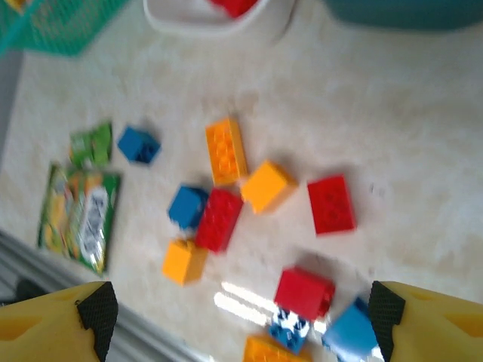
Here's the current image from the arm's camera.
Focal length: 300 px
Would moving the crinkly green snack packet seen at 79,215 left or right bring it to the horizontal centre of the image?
Right
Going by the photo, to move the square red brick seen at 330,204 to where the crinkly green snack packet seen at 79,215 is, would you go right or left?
Left
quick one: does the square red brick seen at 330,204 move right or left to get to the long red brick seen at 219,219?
Left
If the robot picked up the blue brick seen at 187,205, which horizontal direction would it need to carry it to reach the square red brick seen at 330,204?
Right
